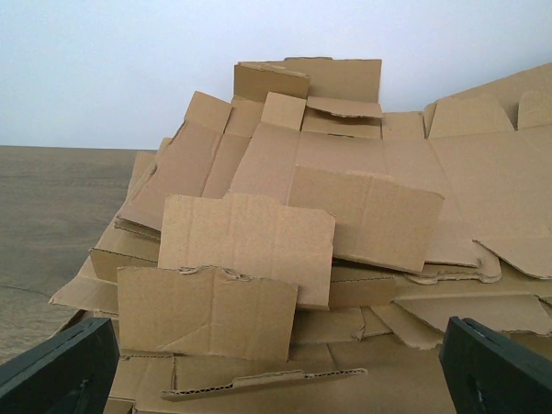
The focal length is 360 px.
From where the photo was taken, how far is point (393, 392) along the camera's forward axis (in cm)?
18.9

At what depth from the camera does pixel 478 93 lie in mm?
408

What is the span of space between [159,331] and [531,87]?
1.470 feet

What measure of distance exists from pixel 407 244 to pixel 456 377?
0.131 meters

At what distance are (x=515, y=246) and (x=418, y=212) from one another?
96 millimetres

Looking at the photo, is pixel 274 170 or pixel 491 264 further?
pixel 274 170

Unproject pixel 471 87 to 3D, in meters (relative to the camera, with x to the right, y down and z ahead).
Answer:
(0.226, -0.138, 0.415)

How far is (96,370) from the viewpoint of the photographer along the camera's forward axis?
0.295ft

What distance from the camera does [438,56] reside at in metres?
0.429

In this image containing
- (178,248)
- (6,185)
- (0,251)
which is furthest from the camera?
(6,185)

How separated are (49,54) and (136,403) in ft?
1.567

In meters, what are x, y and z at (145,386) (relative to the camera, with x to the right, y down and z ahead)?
(-0.073, 0.100, 0.197)

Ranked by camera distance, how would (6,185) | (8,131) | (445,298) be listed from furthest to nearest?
(8,131) > (6,185) > (445,298)

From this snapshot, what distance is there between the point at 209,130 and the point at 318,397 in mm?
305

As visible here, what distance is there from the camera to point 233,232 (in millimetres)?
182

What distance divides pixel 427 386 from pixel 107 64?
50.4 centimetres

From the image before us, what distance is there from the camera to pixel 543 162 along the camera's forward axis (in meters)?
0.328

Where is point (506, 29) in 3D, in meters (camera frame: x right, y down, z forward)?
(0.261, -0.201, 0.406)

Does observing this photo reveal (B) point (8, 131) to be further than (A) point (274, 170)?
Yes

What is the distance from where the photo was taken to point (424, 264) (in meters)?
0.241

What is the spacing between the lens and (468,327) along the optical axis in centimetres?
8.7

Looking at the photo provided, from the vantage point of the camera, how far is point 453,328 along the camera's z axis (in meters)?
0.092

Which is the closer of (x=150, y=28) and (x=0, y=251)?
(x=0, y=251)
